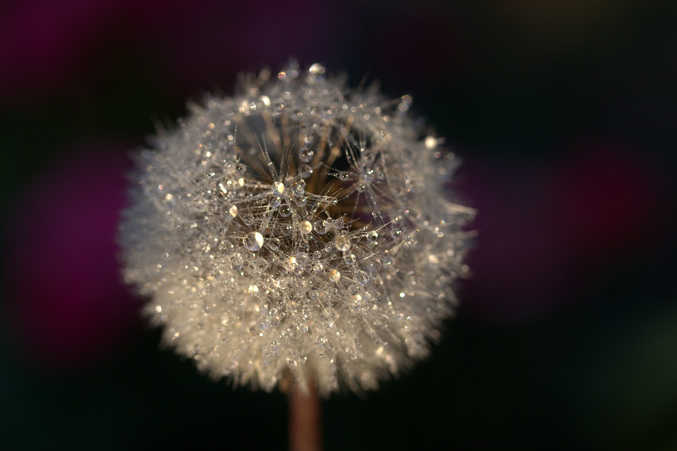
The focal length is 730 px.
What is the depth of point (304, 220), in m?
0.079
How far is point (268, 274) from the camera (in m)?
0.079
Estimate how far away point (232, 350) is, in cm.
8.4
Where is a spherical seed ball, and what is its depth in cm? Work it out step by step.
Position in the image: (296, 234)
Edge pixels: (125, 209), (464, 263)
Apparent span = √((464 − 125)² + (263 − 209)²) = 343 px
True span ≈ 4.0 cm
Depth = focal length × true span ÷ apparent span = 730 × 4.0 ÷ 343 = 8.5 cm
